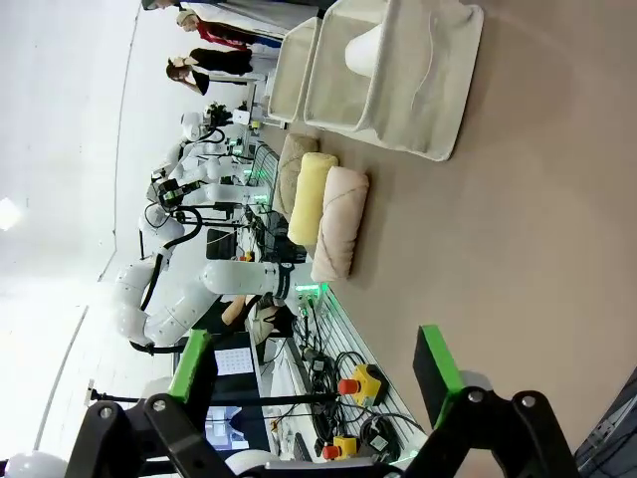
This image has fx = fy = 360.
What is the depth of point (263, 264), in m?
1.19
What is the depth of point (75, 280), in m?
4.11
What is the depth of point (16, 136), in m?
3.33
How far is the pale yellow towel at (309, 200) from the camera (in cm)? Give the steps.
Actual size ~ 21.2 cm
Edges: (297, 243), (322, 154)
Apparent size = sqrt((322 - 297)**2 + (243 - 154)**2) = 92 px
Depth = focal length * actual size / apparent size = 360 * 21.2 / 92 = 83.0 cm
